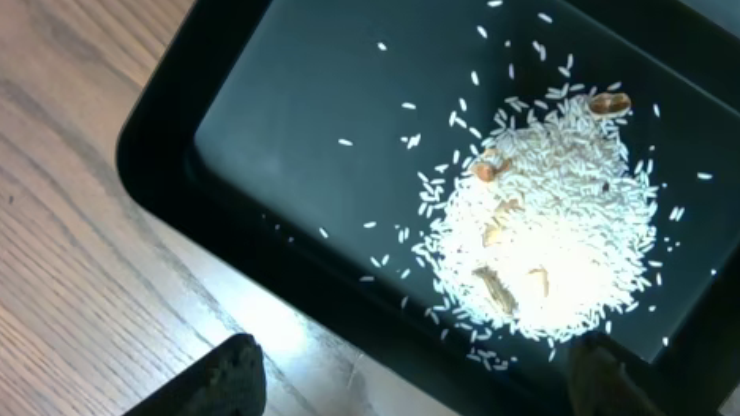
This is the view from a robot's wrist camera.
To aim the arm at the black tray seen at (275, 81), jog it 6.5 cm to the left and 0.5 cm up.
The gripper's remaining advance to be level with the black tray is 17.3 cm.
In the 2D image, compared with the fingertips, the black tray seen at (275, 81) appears higher.
